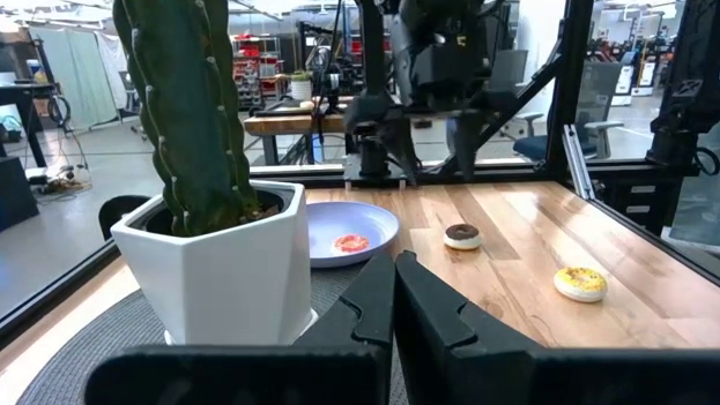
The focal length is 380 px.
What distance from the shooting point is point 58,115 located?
11.018 ft

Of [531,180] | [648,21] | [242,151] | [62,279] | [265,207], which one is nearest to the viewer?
[242,151]

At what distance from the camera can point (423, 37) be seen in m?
0.403

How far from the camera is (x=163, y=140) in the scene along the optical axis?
9.75 inches

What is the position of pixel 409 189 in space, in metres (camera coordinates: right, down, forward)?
(0.095, -0.024, 0.717)

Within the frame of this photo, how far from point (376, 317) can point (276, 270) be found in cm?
21.8

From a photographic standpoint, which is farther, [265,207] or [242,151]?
[265,207]

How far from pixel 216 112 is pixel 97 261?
343 mm

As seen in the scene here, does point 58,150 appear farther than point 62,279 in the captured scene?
Yes

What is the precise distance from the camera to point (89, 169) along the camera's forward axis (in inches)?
140.54

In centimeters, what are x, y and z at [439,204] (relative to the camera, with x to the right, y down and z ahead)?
(13.7, 0.4, 64.0)

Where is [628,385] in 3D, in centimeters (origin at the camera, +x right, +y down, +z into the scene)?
(2.6, 1.8, 3.5)

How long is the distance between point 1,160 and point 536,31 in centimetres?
426.3

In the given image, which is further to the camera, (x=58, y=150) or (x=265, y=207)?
(x=58, y=150)

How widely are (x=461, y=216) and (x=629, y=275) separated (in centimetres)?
23.2

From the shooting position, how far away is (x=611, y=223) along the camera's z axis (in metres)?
0.553

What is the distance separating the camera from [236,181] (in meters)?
0.282

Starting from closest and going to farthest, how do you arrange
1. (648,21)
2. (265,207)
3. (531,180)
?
1. (265,207)
2. (531,180)
3. (648,21)

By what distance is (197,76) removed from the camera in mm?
236

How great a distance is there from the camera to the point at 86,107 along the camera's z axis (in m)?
3.937

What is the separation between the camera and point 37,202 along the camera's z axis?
9.484 feet

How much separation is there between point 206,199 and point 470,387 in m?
0.253

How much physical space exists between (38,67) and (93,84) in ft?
2.731
